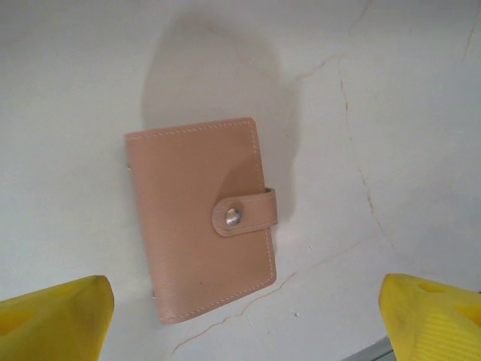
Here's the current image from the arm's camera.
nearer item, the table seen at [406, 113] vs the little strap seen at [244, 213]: the little strap
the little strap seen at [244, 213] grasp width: 2.2cm
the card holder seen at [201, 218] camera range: 16.1cm
